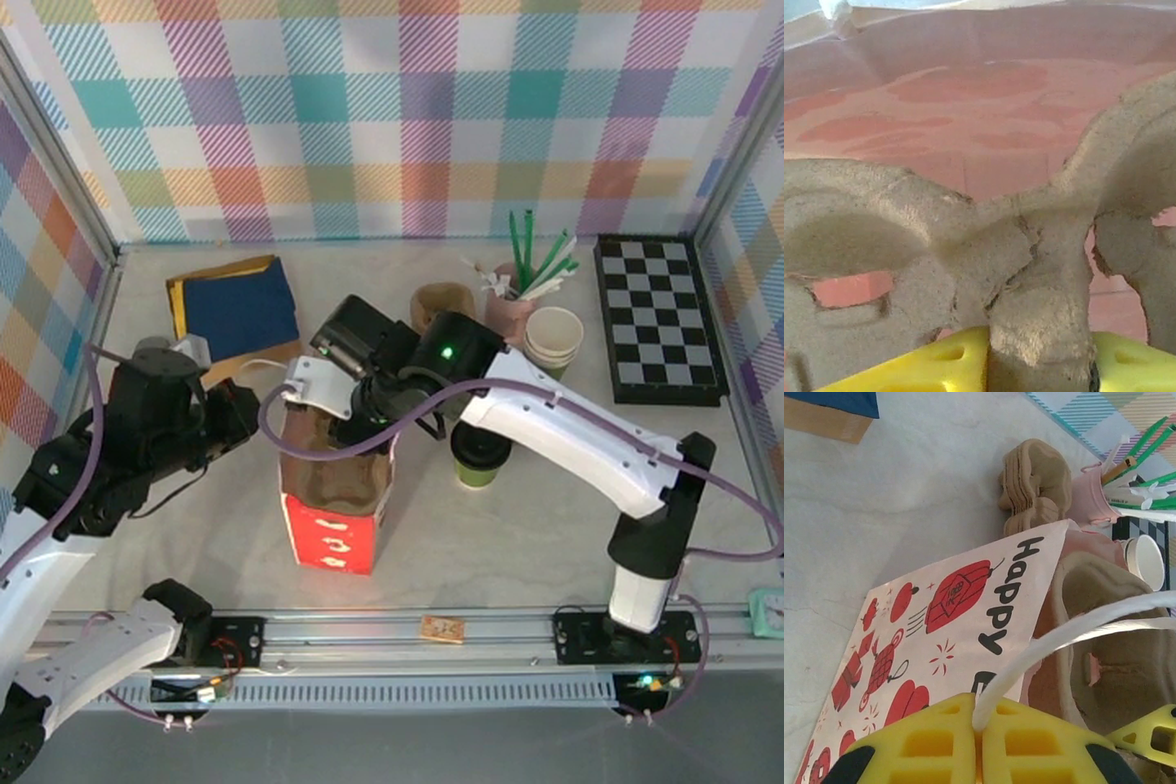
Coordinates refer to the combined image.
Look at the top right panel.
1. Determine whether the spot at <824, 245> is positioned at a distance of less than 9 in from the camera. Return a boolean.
True
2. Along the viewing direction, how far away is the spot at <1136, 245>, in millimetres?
116 mm
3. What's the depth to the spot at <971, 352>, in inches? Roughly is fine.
3 in
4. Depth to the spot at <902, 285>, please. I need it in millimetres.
108 mm
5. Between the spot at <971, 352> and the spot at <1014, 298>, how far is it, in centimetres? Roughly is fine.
1 cm
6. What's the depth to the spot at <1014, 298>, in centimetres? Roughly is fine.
8 cm
